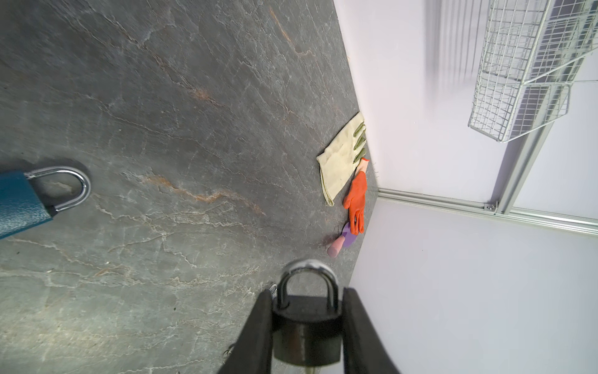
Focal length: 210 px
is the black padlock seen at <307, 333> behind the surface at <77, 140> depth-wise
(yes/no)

no

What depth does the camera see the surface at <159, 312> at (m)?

Relative to the camera, the surface at <159, 312> sits at a depth of 0.231 meters.

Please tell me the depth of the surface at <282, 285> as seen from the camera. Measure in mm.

The distance between the lens and the surface at <282, 285> is 96 millimeters.

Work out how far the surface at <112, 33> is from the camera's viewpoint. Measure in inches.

From the viewpoint of this photo, the surface at <112, 33> is 6.9 inches away.

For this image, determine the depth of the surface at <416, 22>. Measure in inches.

In camera coordinates, the surface at <416, 22> has a depth of 17.0 inches.

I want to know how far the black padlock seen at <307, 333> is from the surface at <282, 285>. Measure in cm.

A straight line from the black padlock seen at <307, 333> to the surface at <282, 285> would be 2.1 centimeters long.

